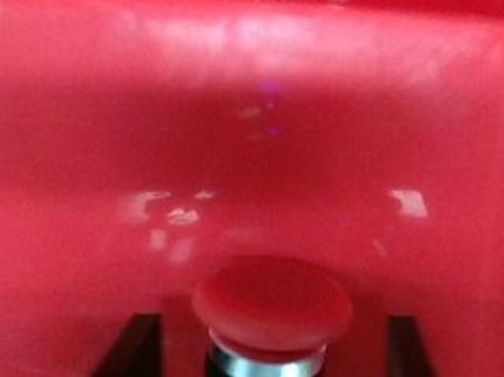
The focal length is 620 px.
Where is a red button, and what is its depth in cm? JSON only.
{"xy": [272, 308], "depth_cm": 14.5}
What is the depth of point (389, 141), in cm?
16.7
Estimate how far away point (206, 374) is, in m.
0.144
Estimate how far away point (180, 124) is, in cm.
16.4
